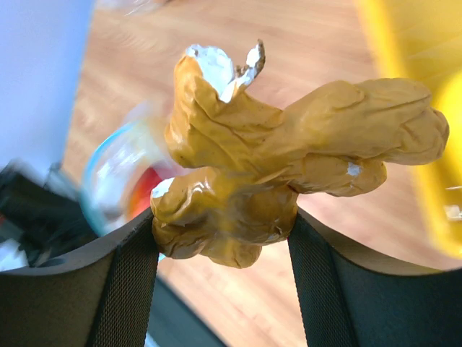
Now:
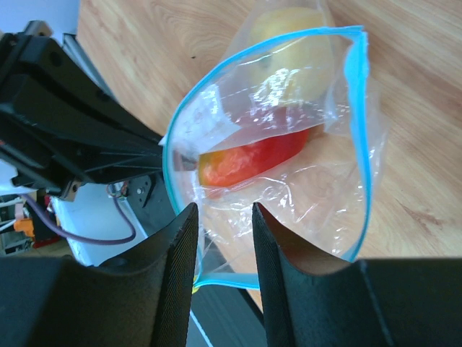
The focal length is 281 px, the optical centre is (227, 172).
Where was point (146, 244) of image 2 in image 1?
on the gripper
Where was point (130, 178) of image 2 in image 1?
moved
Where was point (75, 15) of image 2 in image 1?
[59, 151]
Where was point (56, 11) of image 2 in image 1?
[46, 151]
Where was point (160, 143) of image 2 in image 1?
moved
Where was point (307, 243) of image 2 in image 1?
on the gripper
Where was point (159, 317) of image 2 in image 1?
on the gripper
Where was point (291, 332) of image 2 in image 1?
on the gripper
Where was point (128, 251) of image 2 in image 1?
on the gripper
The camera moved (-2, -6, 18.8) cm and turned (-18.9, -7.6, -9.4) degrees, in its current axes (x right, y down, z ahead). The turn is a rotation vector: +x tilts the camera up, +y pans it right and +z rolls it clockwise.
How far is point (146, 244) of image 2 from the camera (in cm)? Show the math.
Match in image 1: it moves with the camera, so can't triangulate
Estimated depth ≈ 9.0 cm
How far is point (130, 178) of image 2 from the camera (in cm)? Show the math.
Match in image 1: it moved, so can't triangulate
Estimated depth ≈ 22.2 cm
